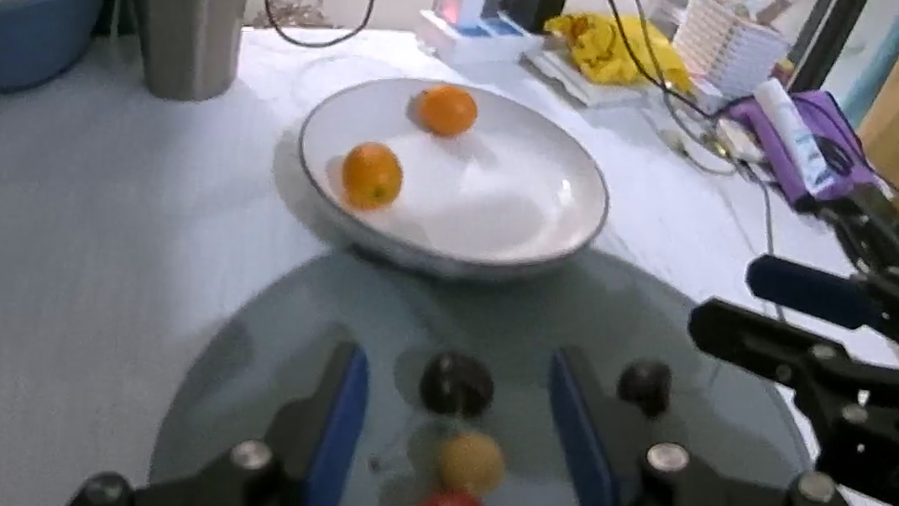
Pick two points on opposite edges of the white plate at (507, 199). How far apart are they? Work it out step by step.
Real span ≈ 17.1 cm
Edge pixels: (299, 153), (607, 209)
Span in the image = √((607 - 299)² + (209 - 153)²) = 313 px
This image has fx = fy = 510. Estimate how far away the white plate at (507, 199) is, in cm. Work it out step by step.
Depth = focal length × real span / span in the image = 510 × 17.1 / 313 = 27.9 cm
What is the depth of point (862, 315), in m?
0.15
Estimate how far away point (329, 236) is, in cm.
25.9
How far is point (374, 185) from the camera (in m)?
0.25
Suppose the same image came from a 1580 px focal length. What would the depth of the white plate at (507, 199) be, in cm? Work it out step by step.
Depth = focal length × real span / span in the image = 1580 × 17.1 / 313 = 86.3 cm
